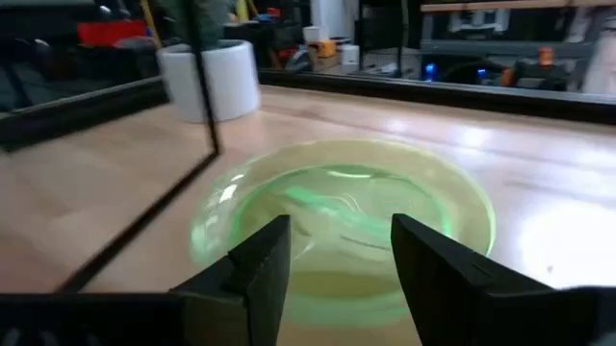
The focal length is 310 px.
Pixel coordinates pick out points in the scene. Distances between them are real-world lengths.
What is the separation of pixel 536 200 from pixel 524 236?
1.54 inches

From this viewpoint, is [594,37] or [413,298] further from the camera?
[594,37]

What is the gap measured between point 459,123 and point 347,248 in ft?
0.66

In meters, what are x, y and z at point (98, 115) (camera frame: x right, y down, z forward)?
(-0.254, -0.069, 0.365)

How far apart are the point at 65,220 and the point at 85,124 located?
0.20 meters

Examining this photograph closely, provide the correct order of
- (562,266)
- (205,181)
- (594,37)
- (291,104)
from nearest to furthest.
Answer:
(562,266)
(205,181)
(291,104)
(594,37)

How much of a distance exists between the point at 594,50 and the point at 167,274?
2.21 metres

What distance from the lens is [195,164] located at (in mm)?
255

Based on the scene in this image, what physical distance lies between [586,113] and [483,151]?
0.12 m

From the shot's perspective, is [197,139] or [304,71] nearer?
[197,139]

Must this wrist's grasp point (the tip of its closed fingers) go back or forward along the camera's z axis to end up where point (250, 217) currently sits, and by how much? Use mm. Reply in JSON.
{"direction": "forward", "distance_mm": 77}

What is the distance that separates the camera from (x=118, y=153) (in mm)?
285

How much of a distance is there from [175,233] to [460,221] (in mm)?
159

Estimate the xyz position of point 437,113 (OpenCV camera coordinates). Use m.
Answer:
(0.127, -0.062, 0.321)

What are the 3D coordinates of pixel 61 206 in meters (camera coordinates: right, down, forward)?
(-0.174, 0.022, 0.212)

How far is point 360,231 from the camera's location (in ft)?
0.55

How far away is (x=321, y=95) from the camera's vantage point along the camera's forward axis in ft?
1.33

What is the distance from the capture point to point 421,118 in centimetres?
31.1

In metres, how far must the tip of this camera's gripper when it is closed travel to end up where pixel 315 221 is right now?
0.07

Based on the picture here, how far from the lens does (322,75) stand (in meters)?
0.42

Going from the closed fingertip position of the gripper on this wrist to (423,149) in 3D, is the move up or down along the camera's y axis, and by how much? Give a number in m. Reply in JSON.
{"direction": "up", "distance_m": 0.038}

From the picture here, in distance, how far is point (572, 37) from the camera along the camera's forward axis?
169.6 cm

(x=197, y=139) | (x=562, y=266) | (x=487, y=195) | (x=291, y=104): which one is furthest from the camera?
(x=291, y=104)

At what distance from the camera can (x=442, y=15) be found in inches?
102.35

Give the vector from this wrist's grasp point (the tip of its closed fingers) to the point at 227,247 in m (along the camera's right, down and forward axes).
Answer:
(-0.056, 0.020, 0.056)

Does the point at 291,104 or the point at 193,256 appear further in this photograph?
the point at 291,104

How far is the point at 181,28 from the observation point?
0.32m
